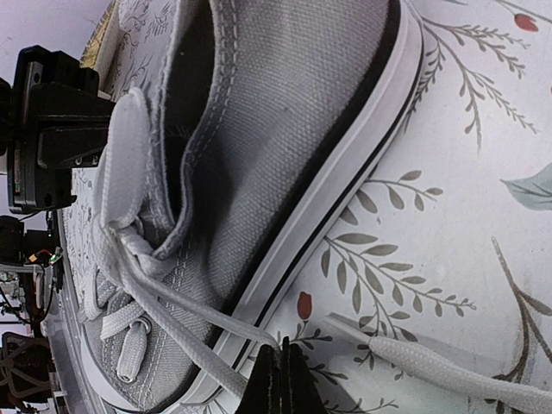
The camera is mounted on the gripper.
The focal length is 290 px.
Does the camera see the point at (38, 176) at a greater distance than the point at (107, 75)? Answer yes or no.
No

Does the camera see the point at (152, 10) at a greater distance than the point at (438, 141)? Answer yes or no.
Yes

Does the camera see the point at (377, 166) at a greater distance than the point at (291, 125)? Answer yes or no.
Yes

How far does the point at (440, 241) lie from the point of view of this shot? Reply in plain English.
I'd say 6.9 cm.

